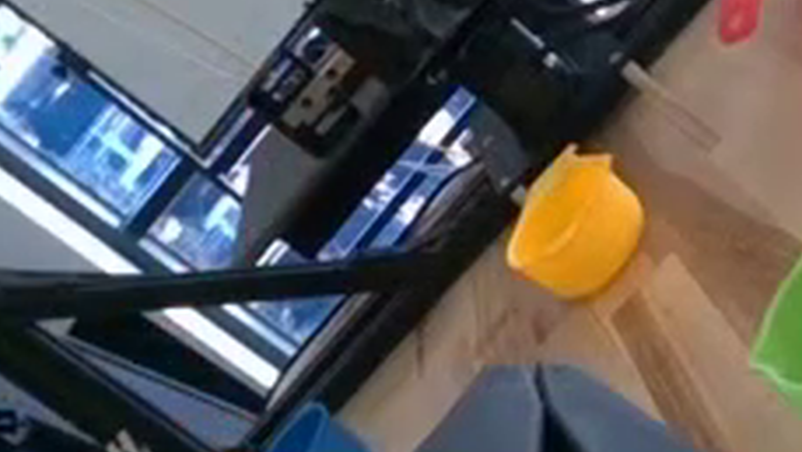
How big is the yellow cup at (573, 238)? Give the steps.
True size ≈ 7.5 cm
Endpoints: (549, 287), (612, 162)
Apparent size = √((612 - 549)² + (287 - 162)²) = 140 px
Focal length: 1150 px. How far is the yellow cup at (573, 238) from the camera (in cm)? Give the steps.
Distance from the camera = focal length · true size / apparent size = 1150 · 7.5 / 140 = 61.6 cm
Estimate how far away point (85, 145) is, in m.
3.359
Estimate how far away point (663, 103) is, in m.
0.684
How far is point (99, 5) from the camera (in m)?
2.943
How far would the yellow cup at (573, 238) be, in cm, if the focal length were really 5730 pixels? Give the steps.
Distance from the camera = focal length · true size / apparent size = 5730 · 7.5 / 140 = 307.0 cm
